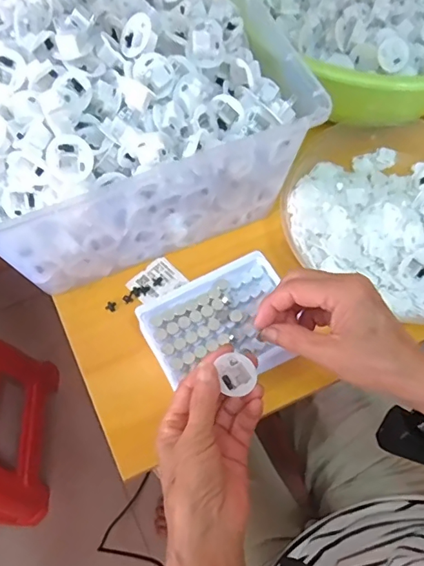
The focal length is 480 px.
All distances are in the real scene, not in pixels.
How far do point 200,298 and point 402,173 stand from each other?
0.929ft

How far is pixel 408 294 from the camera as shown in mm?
464

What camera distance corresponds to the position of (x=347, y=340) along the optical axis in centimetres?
31.9

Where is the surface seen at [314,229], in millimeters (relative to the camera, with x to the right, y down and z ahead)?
(100, -50, 483)

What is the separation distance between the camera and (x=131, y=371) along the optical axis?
442mm

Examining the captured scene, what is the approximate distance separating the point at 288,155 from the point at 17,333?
0.859m

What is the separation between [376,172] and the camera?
537 millimetres

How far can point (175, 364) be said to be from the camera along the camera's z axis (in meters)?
0.409

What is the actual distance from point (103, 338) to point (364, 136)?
363 millimetres

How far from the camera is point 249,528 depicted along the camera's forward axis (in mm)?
432

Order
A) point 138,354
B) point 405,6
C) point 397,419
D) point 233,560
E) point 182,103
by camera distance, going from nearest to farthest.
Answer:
point 233,560
point 397,419
point 182,103
point 138,354
point 405,6

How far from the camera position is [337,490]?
49.1cm

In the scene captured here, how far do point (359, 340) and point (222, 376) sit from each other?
97 mm

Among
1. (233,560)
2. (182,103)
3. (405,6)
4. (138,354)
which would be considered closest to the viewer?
(233,560)

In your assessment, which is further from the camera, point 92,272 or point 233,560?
point 92,272

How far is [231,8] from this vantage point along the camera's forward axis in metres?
0.463

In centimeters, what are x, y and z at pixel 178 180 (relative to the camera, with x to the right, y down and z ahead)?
(-2.6, -7.9, 39.5)

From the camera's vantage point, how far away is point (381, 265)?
0.477 m

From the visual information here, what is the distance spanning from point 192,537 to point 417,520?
20.9cm

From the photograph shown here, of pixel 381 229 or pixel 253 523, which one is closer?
pixel 253 523

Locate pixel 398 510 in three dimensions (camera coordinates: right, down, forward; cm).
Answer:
(16.5, 20.1, 40.7)

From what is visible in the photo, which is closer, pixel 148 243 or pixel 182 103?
pixel 182 103

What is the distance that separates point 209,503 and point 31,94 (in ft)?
1.099
